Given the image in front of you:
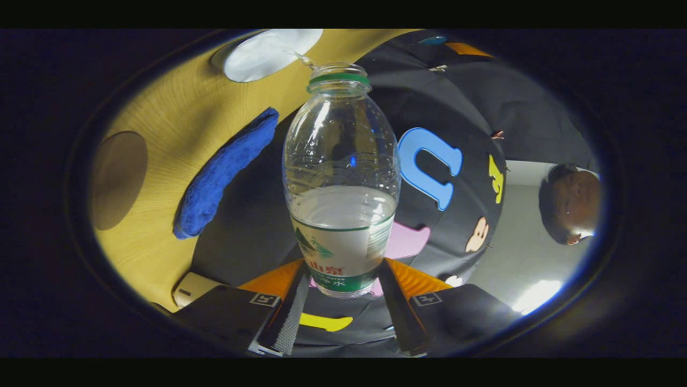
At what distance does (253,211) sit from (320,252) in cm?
33.0

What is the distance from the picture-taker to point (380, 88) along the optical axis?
42.3cm

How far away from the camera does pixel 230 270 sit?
0.34 meters

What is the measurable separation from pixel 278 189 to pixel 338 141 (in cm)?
33.4

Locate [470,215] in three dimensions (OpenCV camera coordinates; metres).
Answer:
(0.601, 0.048, 0.580)

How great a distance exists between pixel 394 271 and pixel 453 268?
0.79m

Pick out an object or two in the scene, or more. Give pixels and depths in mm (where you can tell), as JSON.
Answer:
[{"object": "cup", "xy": [268, 51]}, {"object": "round coaster", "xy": [118, 180]}, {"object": "table", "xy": [161, 123]}, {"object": "blue cloth", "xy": [223, 172]}, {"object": "bottle", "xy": [342, 183], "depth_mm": 79}]

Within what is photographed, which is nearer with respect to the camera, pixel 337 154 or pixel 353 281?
pixel 337 154

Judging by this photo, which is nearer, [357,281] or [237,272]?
[357,281]

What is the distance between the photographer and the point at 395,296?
8.8cm

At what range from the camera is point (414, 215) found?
1.676 feet

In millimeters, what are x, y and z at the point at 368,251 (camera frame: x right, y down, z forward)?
(15, 32, 98)

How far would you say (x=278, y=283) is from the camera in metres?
0.10

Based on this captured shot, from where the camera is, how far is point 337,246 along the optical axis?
91mm

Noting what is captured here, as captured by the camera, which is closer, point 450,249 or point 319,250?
point 319,250

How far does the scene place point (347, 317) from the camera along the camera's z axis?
1.495 ft

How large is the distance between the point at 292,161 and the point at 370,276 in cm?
11.0

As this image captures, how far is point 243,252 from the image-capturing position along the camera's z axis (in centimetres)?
35.3
